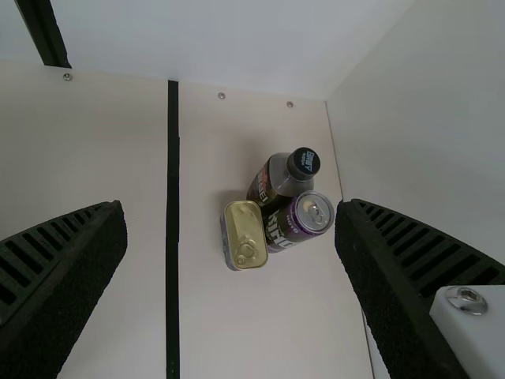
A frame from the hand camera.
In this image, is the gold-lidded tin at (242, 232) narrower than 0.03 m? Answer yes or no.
no
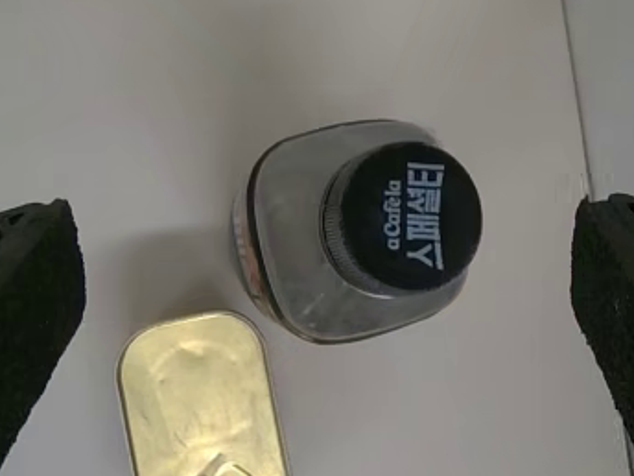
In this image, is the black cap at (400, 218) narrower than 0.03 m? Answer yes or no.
no
